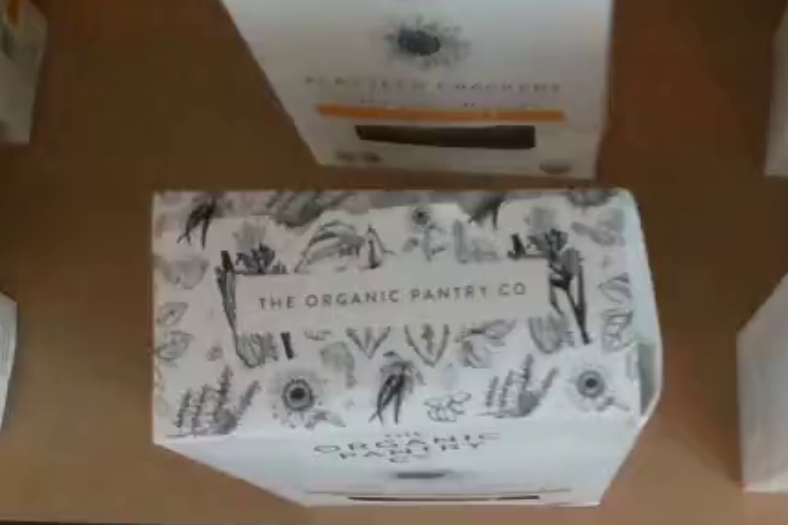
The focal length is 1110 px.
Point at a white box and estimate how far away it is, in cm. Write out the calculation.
Pixel: (417, 43)
Endpoints: (253, 47), (606, 47)
Span in pixels = 606 - 253 = 353 px
Physical span ≈ 11.7 cm
Distance = focal length × physical span / span in pixels = 1110 × 11.7 / 353 = 36.8 cm
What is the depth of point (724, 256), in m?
0.470
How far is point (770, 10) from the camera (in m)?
0.496
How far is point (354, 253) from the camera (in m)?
0.272
